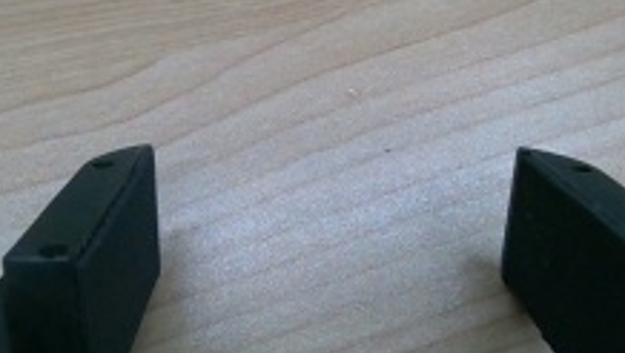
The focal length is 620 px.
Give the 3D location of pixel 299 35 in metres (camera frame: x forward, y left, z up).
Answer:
(0.139, 0.003, 0.032)

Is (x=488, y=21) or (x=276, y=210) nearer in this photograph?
(x=276, y=210)

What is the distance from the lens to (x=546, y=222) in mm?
87

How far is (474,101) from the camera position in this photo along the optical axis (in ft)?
0.437

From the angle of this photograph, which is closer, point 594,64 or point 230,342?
point 230,342

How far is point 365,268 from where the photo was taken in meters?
0.116

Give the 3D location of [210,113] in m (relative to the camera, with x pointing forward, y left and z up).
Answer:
(0.129, 0.021, 0.013)

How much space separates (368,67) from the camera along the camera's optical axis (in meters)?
0.136

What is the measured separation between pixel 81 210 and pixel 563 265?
2.42 inches

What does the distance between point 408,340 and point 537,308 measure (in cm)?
2.6

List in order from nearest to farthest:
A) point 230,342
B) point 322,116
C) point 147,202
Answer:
point 147,202 → point 230,342 → point 322,116

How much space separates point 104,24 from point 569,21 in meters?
0.106

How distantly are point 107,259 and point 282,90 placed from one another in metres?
0.070

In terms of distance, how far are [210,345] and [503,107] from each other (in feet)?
0.252

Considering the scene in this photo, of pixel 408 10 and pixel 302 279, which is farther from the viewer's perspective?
pixel 408 10

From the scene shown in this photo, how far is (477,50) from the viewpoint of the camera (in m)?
0.140

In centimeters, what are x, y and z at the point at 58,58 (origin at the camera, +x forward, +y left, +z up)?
(13.3, 5.6, 2.6)

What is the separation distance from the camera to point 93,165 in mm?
84

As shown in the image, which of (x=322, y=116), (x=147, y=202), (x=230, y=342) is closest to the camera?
(x=147, y=202)

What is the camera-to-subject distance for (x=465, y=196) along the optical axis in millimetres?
123

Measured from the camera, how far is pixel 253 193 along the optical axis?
0.397ft

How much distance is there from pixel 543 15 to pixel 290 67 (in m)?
0.060

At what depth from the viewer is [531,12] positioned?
145 mm
